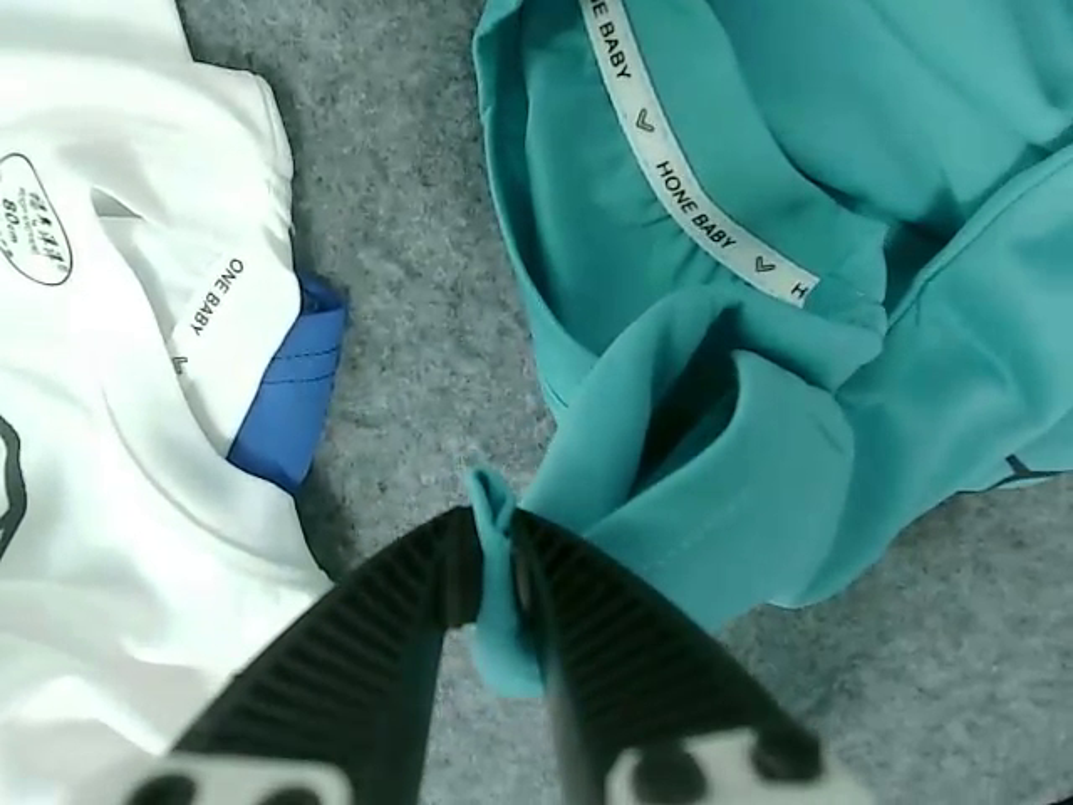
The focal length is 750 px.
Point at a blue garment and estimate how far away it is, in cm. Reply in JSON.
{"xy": [287, 394], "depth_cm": 19.7}
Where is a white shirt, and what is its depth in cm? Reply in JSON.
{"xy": [118, 336], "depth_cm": 18.8}
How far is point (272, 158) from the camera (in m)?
0.178
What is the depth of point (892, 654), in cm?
23.3
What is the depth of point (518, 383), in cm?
20.7
